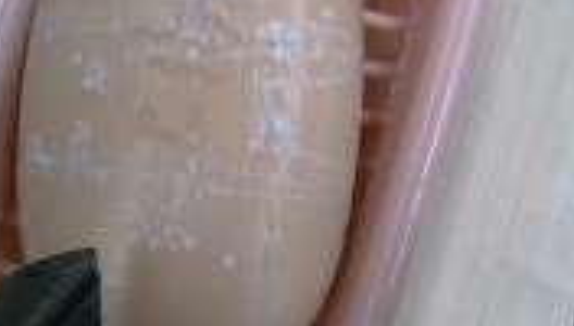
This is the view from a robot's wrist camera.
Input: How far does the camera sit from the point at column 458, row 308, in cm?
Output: From the viewpoint of this photo, the point at column 458, row 308 is 15.2 cm away.
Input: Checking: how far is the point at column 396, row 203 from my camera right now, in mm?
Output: Relative to the camera, the point at column 396, row 203 sits at a depth of 124 mm.
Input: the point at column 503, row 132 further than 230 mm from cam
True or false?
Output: false
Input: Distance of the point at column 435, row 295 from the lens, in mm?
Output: The estimated depth of the point at column 435, row 295 from the camera is 152 mm.
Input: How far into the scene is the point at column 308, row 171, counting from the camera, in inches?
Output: The range from the camera to the point at column 308, row 171 is 4.4 in.
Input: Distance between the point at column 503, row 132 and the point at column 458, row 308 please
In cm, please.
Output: The distance of the point at column 503, row 132 from the point at column 458, row 308 is about 4.0 cm.
